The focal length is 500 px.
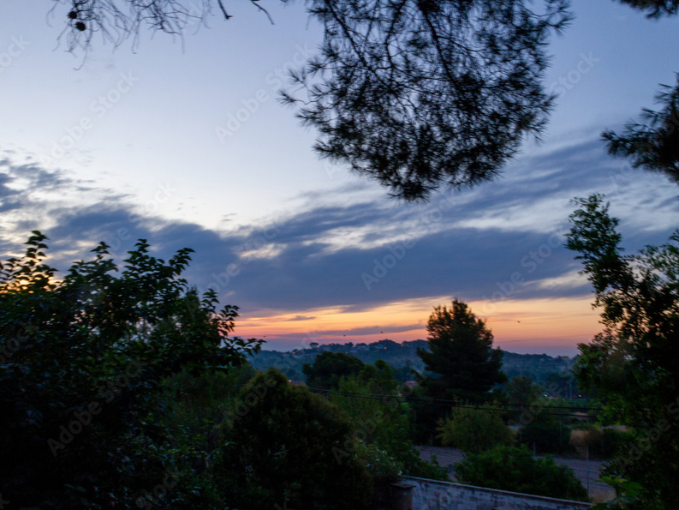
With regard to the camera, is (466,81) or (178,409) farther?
(178,409)

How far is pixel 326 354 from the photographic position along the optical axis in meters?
52.2

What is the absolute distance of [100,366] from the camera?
4.64 meters

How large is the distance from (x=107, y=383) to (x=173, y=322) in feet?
3.52

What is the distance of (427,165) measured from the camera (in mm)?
4854

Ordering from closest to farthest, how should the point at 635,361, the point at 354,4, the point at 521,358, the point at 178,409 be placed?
the point at 354,4 < the point at 635,361 < the point at 178,409 < the point at 521,358

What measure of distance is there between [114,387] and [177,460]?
132cm

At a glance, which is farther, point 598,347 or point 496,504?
point 496,504

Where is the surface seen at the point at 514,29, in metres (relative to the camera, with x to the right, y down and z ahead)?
(1.53, -1.99, 4.53)

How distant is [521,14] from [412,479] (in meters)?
14.6

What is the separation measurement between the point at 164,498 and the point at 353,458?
26.7 ft

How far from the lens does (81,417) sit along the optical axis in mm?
4122

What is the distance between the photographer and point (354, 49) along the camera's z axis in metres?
4.60

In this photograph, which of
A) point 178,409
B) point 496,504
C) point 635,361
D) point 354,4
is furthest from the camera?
point 178,409

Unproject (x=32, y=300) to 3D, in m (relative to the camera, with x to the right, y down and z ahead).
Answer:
(-2.85, 0.42, 4.48)

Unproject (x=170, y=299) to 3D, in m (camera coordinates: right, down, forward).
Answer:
(-1.76, 0.46, 5.11)

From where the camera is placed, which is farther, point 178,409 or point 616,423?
point 178,409

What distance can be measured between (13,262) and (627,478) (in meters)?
6.68

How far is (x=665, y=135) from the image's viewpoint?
5851 millimetres

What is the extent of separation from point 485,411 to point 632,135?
86.4 ft

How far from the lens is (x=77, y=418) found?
13.5 feet

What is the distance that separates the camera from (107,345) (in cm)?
468

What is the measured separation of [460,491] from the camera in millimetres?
14803
